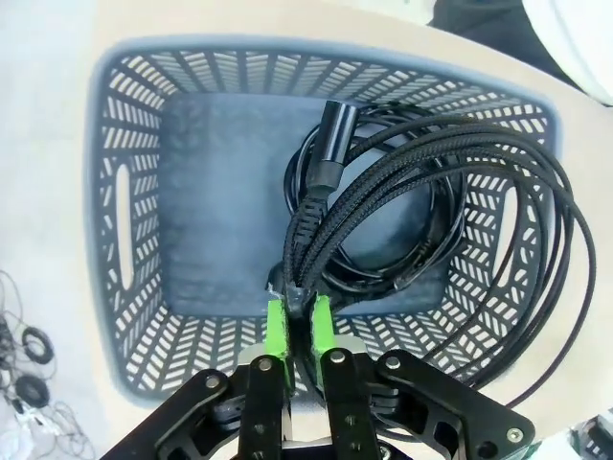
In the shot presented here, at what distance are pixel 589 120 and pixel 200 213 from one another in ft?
1.629

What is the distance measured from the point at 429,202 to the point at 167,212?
0.242 metres

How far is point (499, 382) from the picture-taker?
16.13 inches

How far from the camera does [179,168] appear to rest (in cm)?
28.0

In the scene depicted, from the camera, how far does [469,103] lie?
0.239m

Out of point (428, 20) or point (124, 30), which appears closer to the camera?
point (124, 30)

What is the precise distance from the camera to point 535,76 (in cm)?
31.4

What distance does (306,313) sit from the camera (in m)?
0.142

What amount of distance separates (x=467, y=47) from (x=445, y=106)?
0.339 ft

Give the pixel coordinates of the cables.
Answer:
(421, 220)

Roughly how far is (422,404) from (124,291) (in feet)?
0.653

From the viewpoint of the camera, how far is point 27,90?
238mm

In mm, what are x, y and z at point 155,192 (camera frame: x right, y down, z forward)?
(-128, -36, 272)

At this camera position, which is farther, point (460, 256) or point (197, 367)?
point (460, 256)

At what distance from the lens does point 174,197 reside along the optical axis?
28.6cm

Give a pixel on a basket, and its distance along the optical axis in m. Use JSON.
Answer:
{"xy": [125, 192], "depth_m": 0.211}

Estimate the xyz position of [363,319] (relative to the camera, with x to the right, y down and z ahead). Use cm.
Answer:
(5.5, 8.3, 33.1)

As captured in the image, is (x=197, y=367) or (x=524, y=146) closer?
(x=524, y=146)

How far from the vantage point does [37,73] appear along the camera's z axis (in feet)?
0.774

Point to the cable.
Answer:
(383, 205)
